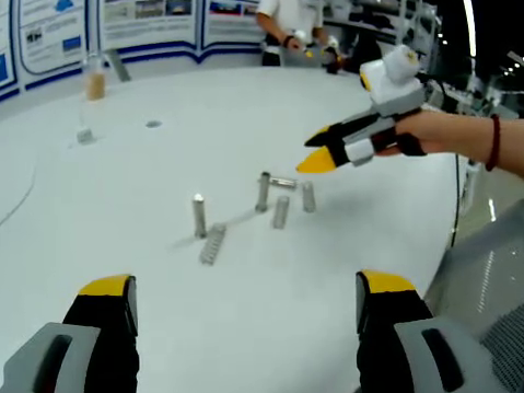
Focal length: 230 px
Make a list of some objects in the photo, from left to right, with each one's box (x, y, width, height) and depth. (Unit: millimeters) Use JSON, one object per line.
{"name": "small clear plastic object", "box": [77, 126, 17, 19], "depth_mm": 414}
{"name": "metal cylinder", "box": [193, 194, 14, 45], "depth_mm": 236}
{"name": "metal spring", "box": [200, 223, 26, 43], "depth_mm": 268}
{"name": "metal cylinder", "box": [255, 172, 15, 40], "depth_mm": 305}
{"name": "metal cylinder", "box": [270, 176, 28, 14], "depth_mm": 356}
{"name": "metal cylinder", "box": [272, 196, 18, 34], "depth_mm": 293}
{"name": "metal cylinder", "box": [302, 182, 14, 31], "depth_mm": 344}

